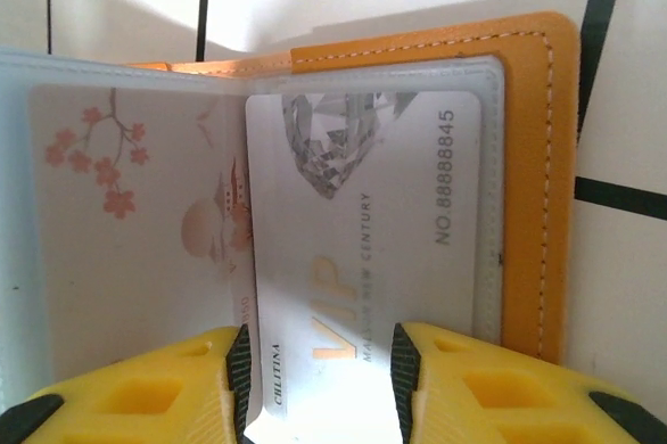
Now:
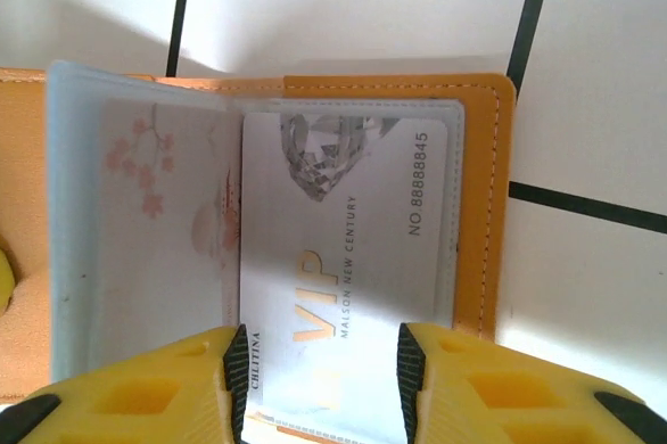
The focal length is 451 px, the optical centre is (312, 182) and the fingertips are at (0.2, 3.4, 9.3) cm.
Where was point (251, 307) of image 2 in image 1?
[267, 318]
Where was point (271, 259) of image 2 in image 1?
[283, 265]
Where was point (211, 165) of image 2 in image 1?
[205, 156]
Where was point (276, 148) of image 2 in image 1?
[280, 136]
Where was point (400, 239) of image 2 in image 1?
[425, 247]
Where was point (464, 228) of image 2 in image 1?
[511, 233]
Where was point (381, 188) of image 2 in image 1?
[399, 183]
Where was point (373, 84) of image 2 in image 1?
[388, 47]
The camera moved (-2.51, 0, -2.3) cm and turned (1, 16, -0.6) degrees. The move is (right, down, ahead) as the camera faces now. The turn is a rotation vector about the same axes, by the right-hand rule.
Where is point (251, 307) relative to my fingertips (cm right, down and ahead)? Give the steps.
In image 1: (267, 318)
Lens distortion: small
Without the rotation = (267, 318) rotated by (-1, -16, 0.6) degrees = (130, 336)
Parallax in x = 130 - 251 = -121 px
Pixels from centre = 130 - 312 = -182 px
Depth = (focal length * move right - pixels from centre * move ahead) / parallax = (451 * (-2.51) - (-182) * (-2.3)) / (-121) = (-1132.01 - 418.6) / (-121) = -1550.61 / (-121) = 12.8 cm
Right of the camera = (x - centre x) * depth / focal length = (251 - 312) * 12.8 / 451 = -1.7 cm
Down from the camera = (y - centre y) * depth / focal length = (307 - 182) * 12.8 / 451 = 3.5 cm
Offset = (right, down, depth) - fingertips = (-1.7, 3.5, 12.8) - (0.2, 3.4, 9.3) = (-1.9, 0.1, 3.5) cm
Between the fingers? no
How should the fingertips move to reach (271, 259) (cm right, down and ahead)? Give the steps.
In image 1: (283, 265)
Lens distortion: small
Without the rotation = (283, 265) rotated by (-1, -16, 0.6) degrees = (149, 277)
Parallax in x = 149 - 271 = -122 px
Pixels from centre = 149 - 312 = -163 px
Depth = (focal length * move right - pixels from centre * move ahead) / parallax = (451 * (-2.51) - (-163) * (-2.3)) / (-122) = (-1132.01 - 374.9) / (-122) = -1506.91 / (-122) = 12.4 cm
Right of the camera = (x - centre x) * depth / focal length = (271 - 312) * 12.4 / 451 = -1.1 cm
Down from the camera = (y - centre y) * depth / focal length = (259 - 182) * 12.4 / 451 = 2.1 cm
Offset = (right, down, depth) - fingertips = (-1.1, 2.1, 12.4) - (0.2, 3.4, 9.3) = (-1.3, -1.3, 3.1) cm
Between the fingers? no
